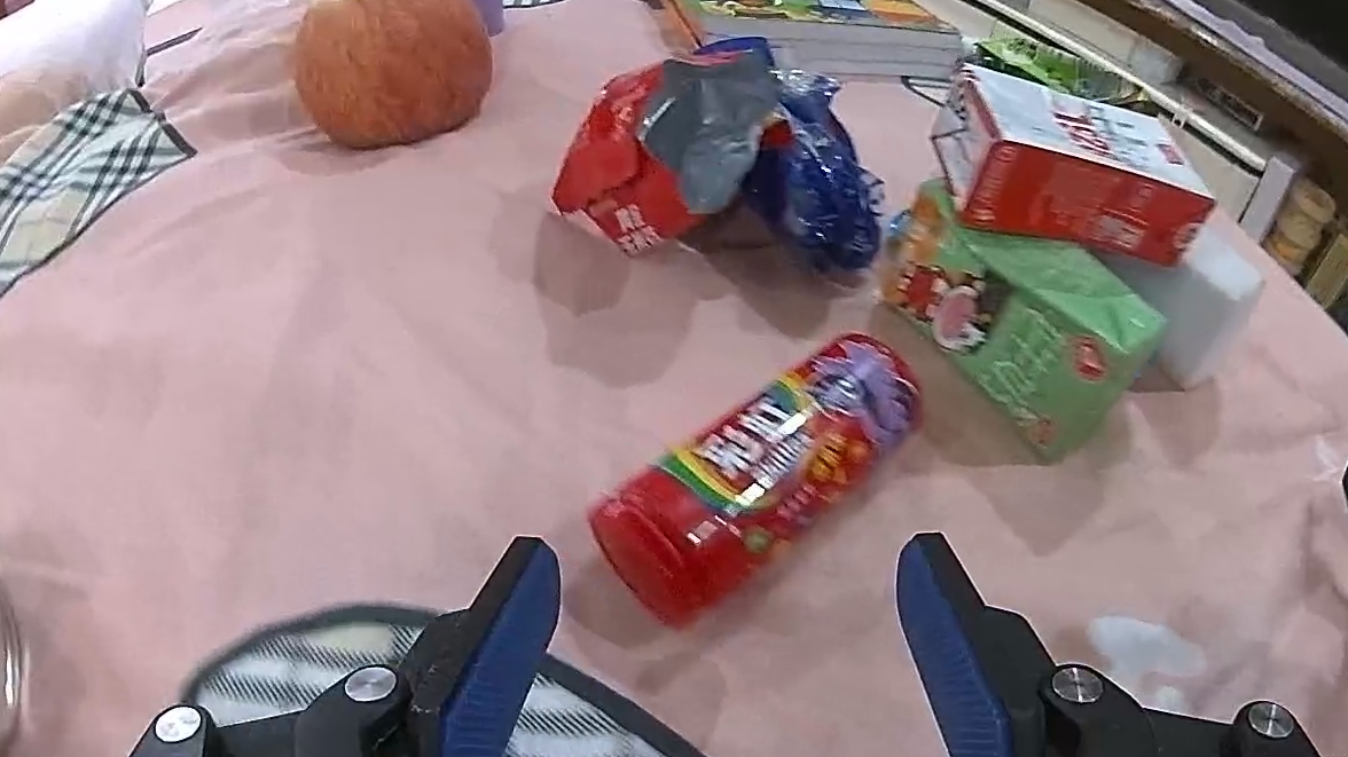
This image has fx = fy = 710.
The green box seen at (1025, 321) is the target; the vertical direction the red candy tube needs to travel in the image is up.
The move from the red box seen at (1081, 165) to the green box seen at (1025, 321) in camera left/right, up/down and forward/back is 16 millimetres left, 44 millimetres down and 12 millimetres forward.
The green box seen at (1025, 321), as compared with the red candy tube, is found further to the right in the image.
